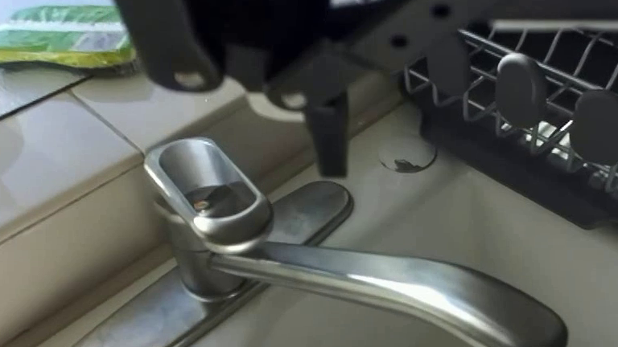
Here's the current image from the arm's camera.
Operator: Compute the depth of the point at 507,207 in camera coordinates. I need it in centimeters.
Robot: 51.7
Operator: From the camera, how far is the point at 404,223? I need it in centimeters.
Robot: 51.8
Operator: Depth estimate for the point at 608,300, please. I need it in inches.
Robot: 17.2
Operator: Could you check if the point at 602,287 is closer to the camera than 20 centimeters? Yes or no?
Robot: no
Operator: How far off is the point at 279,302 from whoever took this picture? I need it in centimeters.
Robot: 45.5
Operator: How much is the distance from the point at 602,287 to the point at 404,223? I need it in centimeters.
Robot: 17.5
